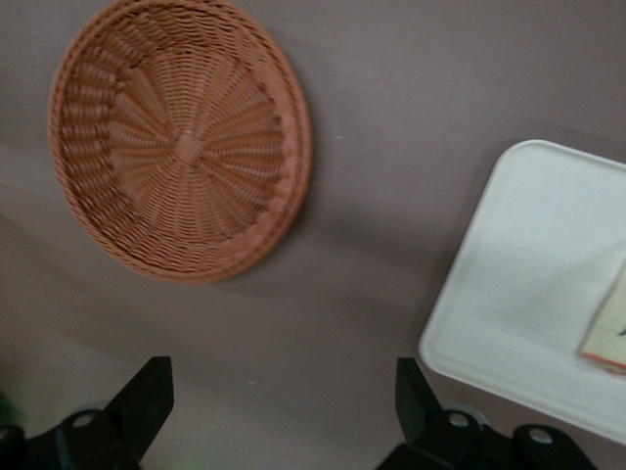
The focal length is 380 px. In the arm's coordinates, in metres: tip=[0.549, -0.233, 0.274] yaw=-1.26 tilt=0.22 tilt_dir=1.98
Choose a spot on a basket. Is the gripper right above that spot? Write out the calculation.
Basket: pixel (181, 129)
Going straight down, the gripper lands at: (357, 241)
Gap right in the image ≈ -0.198 m
Gap up in the image ≈ 0.127 m
Image right, in the arm's axes = (cos(yaw), sin(yaw)) = (cos(-1.26), sin(-1.26)) = (0.306, -0.952)
Image up, in the arm's axes = (-sin(yaw), cos(yaw)) = (0.952, 0.306)
Move = gap right × image right + gap up × image up = -0.198 × (0.306, -0.952) + 0.127 × (0.952, 0.306) = (0.060, 0.227) m
Goal = tip + move = (0.549, -0.233) + (0.060, 0.227) = (0.609, -0.006) m
Distance to move = √(0.060² + 0.227²) = 0.235 m
Lined up (within 0.02 m)? 0.235 ≥ 0.02, so no
